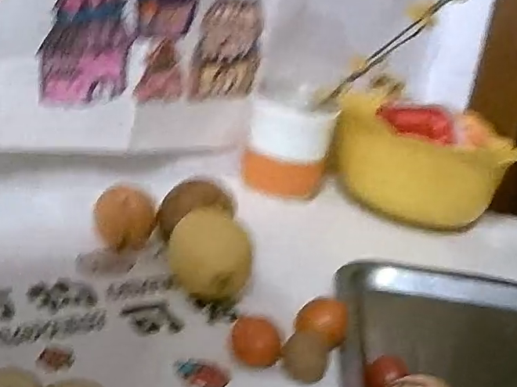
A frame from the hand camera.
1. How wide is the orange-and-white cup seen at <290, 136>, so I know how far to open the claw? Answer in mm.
78 millimeters.
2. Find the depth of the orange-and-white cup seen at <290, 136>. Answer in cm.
52.9 centimeters.
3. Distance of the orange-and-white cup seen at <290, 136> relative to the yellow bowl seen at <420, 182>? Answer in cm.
13.0 centimeters.
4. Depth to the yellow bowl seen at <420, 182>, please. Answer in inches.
20.6 inches.
